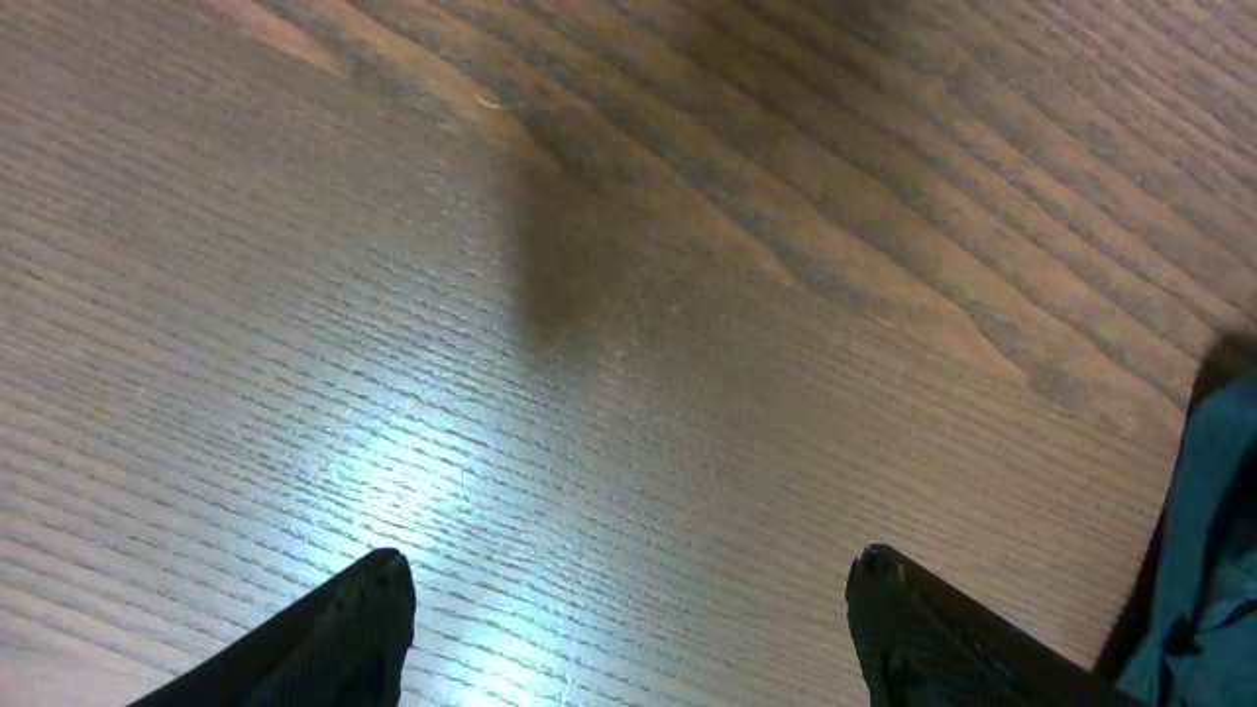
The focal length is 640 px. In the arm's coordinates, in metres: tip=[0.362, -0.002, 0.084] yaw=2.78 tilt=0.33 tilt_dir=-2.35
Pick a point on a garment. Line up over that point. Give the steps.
Garment: pixel (1193, 664)
Spot straight below the gripper: (584, 421)
Offset right in the picture ≈ 0.221 m
Offset up in the picture ≈ -0.096 m
Picture right, in the arm's axes = (cos(yaw), sin(yaw)) = (cos(2.78), sin(2.78)) = (-0.935, 0.354)
Picture up, in the arm's axes = (-sin(yaw), cos(yaw)) = (-0.354, -0.935)
Move = offset right × picture right + offset up × picture up = 0.221 × (-0.935, 0.354) + (-0.096) × (-0.354, -0.935) = (-0.173, 0.168) m
New position = tip + move = (0.362, -0.002) + (-0.173, 0.168) = (0.189, 0.166) m
Length of the move = √((-0.173)² + 0.168²) = 0.241 m
Already lined up (within 0.02 m)? 0.241 ≥ 0.02, so no
